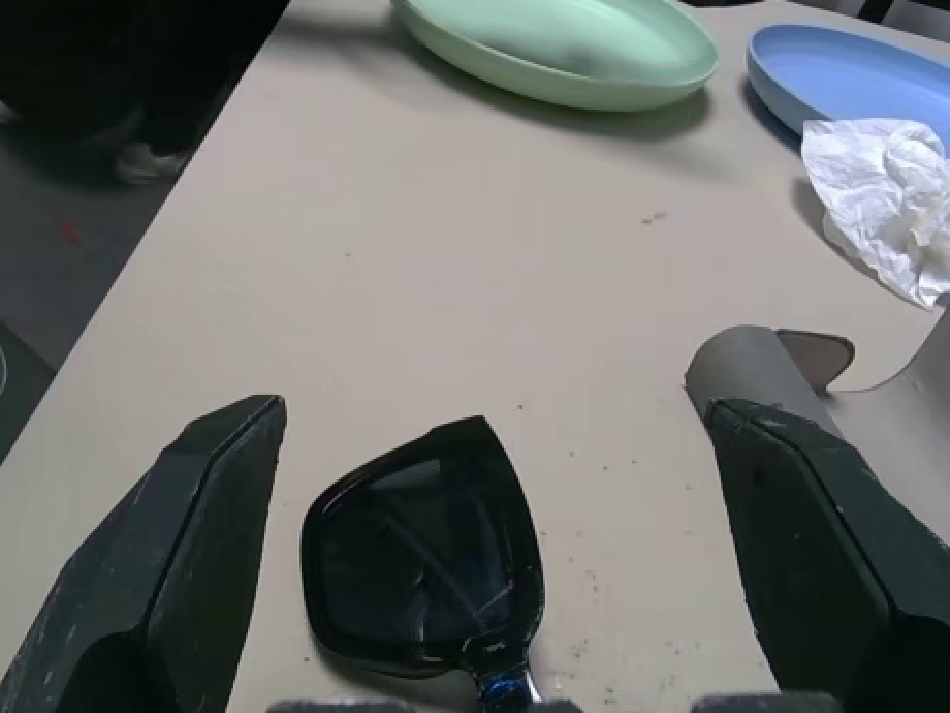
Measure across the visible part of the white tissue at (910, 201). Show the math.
Physical size ≈ 8.4 cm
Edges: (892, 120), (933, 304)
Apparent size = √((933 − 892)² + (304 − 120)²) = 189 px
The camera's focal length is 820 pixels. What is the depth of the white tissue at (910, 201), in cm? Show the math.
Distance = focal length × physical size / apparent size = 820 × 8.4 / 189 = 36.4 cm
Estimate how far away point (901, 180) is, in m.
0.339
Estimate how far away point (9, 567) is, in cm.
17.8
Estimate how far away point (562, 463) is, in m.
0.234
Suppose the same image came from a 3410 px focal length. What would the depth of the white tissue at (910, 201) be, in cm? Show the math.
Distance = focal length × physical size / apparent size = 3410 × 8.4 / 189 = 151.6 cm
